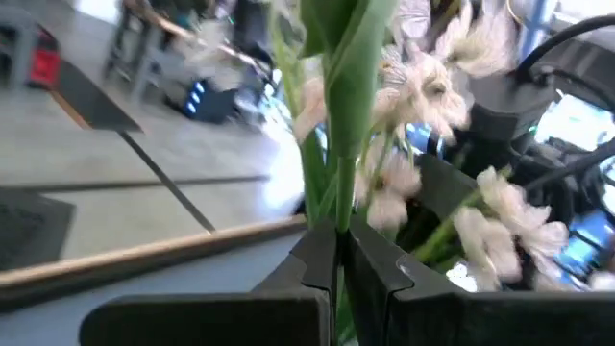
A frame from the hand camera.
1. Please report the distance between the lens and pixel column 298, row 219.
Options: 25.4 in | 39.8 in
25.4 in
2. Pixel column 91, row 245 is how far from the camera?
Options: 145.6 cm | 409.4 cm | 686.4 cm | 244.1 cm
145.6 cm
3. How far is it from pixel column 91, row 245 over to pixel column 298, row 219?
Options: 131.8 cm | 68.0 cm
131.8 cm
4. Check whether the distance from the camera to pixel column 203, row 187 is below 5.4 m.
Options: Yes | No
Yes
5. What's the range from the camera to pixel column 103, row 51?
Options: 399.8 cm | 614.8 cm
399.8 cm
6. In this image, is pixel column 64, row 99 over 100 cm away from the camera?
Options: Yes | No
Yes
